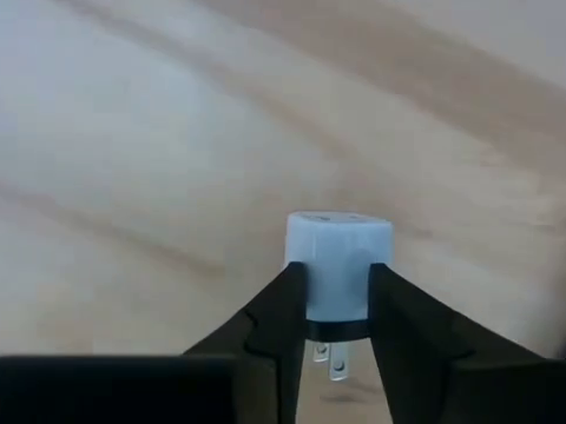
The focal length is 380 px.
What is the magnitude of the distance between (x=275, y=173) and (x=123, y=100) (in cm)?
5.1

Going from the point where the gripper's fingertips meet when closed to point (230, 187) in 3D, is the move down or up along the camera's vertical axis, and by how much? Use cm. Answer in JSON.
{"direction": "up", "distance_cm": 2.7}

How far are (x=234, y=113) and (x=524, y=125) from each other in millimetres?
101

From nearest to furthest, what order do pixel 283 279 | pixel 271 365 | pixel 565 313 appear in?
pixel 271 365, pixel 283 279, pixel 565 313

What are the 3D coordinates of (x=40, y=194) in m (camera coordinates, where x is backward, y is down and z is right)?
(-0.120, -0.005, -0.074)

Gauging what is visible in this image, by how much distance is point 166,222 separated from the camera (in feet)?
0.410

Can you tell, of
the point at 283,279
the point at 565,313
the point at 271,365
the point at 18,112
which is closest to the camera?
the point at 271,365

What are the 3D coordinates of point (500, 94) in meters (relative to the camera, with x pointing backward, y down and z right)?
(-0.129, -0.040, 0.075)

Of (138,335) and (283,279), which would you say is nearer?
(283,279)

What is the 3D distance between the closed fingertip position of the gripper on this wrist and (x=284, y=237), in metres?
0.028

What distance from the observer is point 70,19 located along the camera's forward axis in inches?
4.47

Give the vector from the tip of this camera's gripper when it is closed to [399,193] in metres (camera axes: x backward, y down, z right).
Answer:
(-0.022, -0.025, 0.025)

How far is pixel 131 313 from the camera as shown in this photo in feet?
0.422

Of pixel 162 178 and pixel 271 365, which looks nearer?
pixel 271 365

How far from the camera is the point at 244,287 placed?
131 mm

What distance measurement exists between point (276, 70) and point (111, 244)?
76 millimetres

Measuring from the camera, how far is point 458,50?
12.5 centimetres

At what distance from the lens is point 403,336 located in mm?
75

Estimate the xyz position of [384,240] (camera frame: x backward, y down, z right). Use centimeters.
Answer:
(-10.8, 0.8, 2.9)

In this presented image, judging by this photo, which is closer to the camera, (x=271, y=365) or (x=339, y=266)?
(x=271, y=365)

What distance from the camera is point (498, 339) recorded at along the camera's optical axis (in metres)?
0.062

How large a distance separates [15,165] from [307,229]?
9.0 cm

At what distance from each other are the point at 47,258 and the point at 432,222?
12.8cm

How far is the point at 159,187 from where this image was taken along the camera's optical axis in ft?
0.404

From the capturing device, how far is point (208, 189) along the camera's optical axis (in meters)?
0.125

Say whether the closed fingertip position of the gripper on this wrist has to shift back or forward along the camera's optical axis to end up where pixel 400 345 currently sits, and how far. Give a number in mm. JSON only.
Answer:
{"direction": "back", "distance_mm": 32}
